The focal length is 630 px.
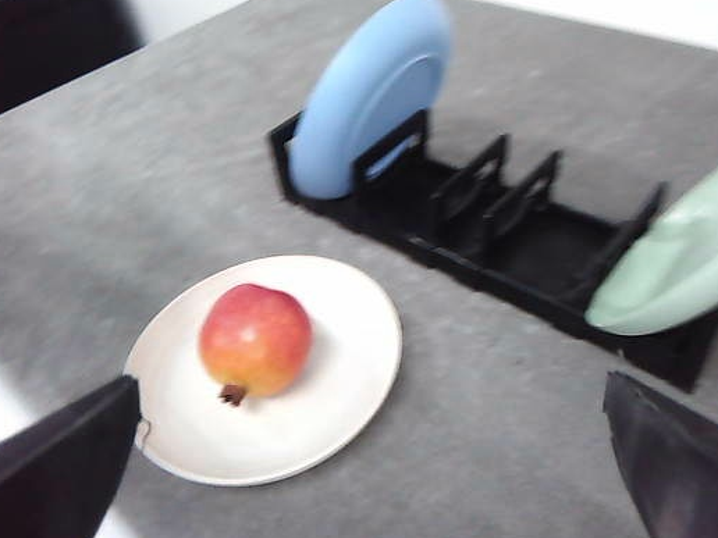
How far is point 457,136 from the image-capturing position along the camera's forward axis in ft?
2.235

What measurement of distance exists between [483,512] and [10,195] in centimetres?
61.0

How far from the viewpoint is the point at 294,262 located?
53.3cm

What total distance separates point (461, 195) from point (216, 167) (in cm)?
28.9

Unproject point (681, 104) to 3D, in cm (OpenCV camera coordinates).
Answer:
(34.6, -17.7, 66.6)

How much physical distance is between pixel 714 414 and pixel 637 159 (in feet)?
0.947

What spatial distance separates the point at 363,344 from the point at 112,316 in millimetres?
227

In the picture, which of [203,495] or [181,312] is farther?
[181,312]

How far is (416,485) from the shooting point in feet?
1.322

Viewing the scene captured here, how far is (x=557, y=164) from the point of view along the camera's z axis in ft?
1.719

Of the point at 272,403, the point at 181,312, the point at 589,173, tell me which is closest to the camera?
the point at 272,403

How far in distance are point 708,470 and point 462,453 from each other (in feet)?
1.111

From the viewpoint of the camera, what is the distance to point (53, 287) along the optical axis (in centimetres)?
58.7

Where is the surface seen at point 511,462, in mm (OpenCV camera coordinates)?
(97, 123, 406)

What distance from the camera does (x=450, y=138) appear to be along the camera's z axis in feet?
2.233

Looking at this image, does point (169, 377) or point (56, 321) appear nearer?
point (169, 377)

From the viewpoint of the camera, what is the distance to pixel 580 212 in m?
0.540

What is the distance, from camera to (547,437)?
0.415 m

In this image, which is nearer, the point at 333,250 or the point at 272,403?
the point at 272,403

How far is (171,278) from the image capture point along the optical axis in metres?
0.575

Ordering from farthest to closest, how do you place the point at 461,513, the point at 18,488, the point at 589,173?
the point at 589,173
the point at 461,513
the point at 18,488

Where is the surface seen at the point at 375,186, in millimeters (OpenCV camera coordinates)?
(15, -77, 582)
